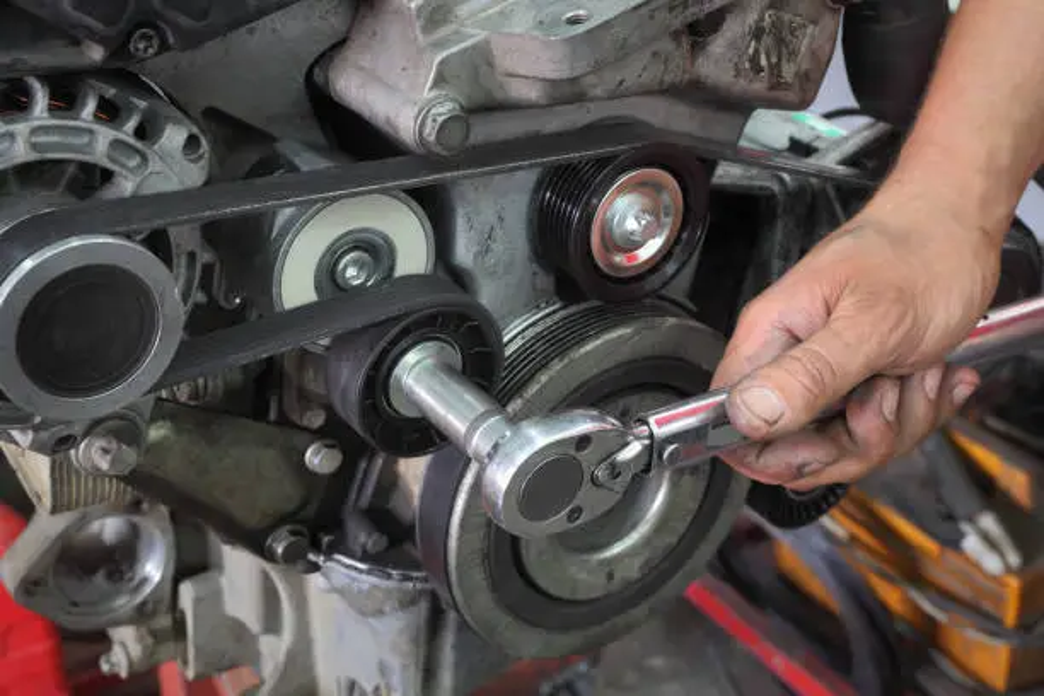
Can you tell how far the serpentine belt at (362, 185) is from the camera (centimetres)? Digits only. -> 66.7
